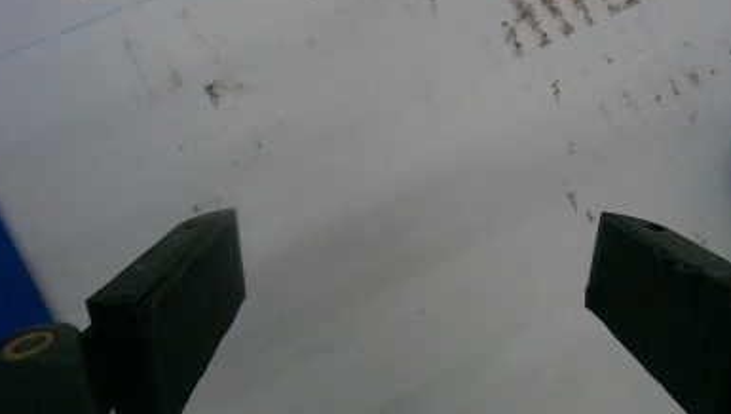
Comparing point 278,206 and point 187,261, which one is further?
point 278,206

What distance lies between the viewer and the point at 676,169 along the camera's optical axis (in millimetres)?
169

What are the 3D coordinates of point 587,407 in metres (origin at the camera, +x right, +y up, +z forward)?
(0.089, -0.081, 0.164)

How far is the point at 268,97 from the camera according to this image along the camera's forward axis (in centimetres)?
15.2

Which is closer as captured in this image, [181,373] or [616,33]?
[181,373]

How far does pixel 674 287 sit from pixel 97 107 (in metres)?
0.173

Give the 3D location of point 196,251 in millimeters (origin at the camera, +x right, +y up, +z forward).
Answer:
(-31, -8, 76)

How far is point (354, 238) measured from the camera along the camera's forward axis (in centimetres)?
15.4

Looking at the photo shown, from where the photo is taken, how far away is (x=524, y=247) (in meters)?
0.161

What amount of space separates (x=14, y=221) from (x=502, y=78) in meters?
0.185

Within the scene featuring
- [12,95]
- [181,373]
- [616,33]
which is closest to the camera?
[181,373]

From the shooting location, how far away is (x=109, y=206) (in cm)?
14.6

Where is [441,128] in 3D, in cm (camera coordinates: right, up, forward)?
(2.9, 3.0, 15.9)

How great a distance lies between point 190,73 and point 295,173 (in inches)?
2.06

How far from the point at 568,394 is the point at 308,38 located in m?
0.172

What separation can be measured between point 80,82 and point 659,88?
0.740 feet

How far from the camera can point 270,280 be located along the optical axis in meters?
0.151

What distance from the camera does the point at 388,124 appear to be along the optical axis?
0.156m

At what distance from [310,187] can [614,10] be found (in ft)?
0.478

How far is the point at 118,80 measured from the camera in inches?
5.79

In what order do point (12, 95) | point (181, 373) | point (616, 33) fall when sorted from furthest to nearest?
point (616, 33) > point (12, 95) > point (181, 373)

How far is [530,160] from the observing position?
16.2cm
